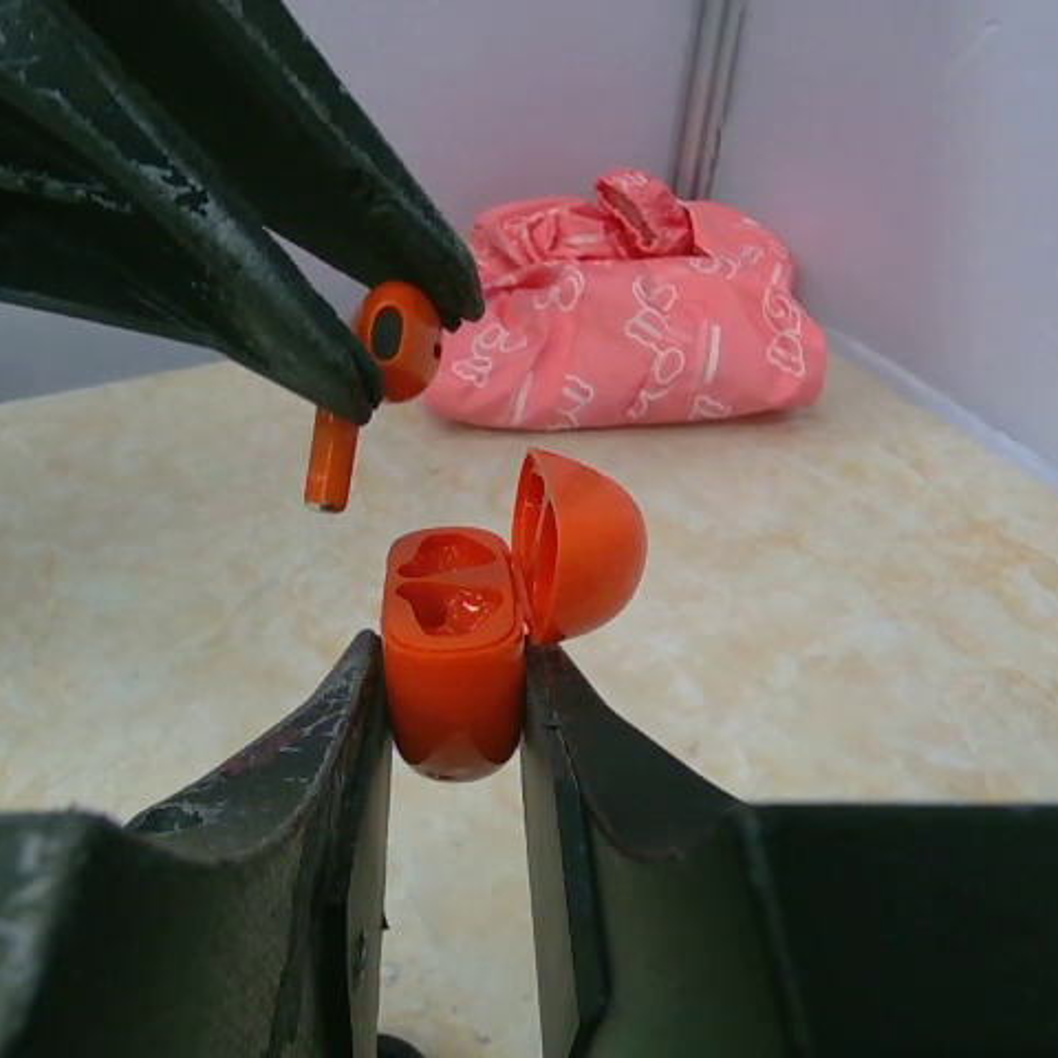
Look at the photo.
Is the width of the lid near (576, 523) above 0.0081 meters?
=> yes
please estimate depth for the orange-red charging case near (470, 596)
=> approx. 12.7 centimeters
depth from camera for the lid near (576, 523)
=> approx. 11.6 centimeters
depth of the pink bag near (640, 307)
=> approx. 61.1 centimeters
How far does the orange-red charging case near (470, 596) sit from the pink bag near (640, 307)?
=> approx. 52.5 centimeters
